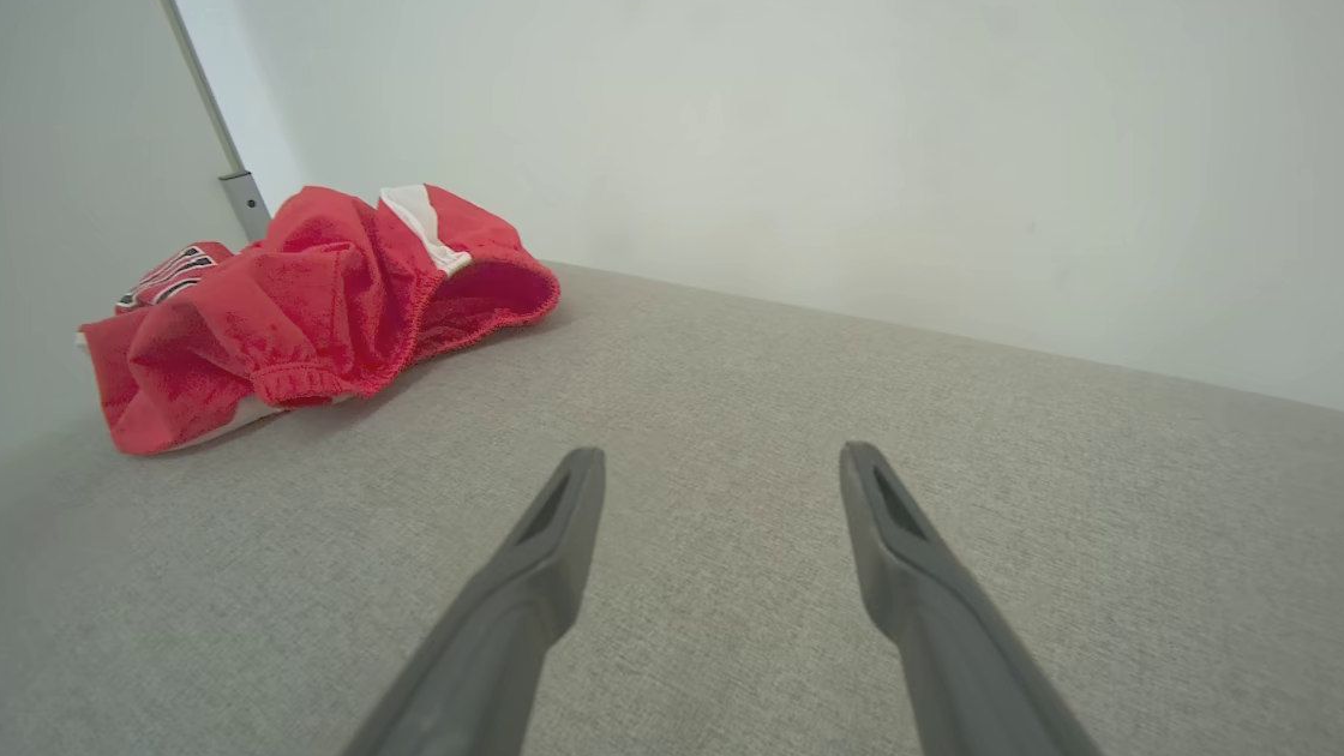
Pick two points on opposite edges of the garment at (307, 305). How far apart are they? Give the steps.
True size ≈ 25.0 cm
Endpoints: (100, 400), (499, 218)
Size in pixels = √((499 − 100)² + (400 − 218)²) = 439 px
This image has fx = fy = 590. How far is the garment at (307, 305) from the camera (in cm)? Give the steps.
Distance = focal length × true size / size in pixels = 590 × 25.0 / 439 = 33.6 cm
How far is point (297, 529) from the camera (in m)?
0.250
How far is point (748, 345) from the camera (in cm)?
35.3
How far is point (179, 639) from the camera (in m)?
0.214
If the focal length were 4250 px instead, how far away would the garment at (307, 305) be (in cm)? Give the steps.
Distance = focal length × true size / size in pixels = 4250 × 25.0 / 439 = 242.0 cm
